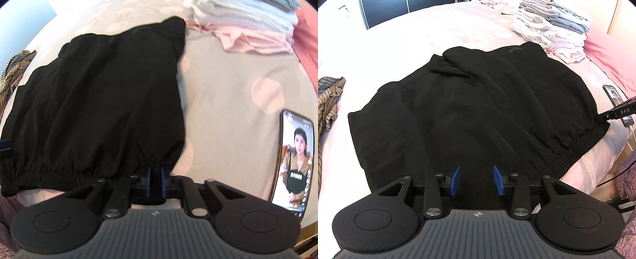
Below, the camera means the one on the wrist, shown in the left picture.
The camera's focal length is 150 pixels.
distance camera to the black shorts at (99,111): 0.171 m.
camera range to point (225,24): 0.210 m.
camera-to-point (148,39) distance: 0.199 m.
